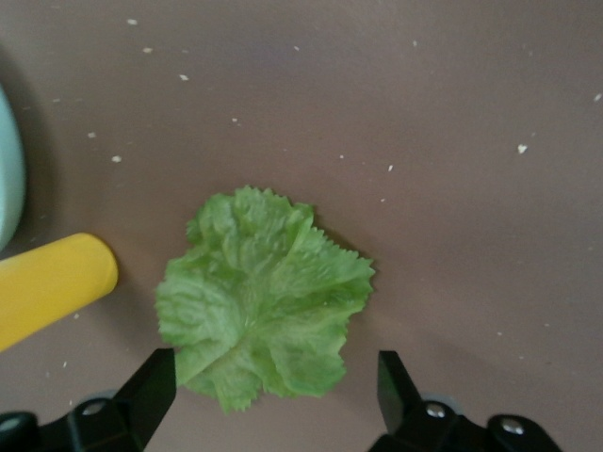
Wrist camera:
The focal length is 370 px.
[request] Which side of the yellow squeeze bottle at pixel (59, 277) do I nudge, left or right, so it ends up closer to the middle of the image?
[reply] left
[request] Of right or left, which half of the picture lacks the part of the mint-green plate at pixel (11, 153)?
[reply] right
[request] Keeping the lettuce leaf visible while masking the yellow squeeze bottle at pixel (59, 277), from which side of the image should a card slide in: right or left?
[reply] left
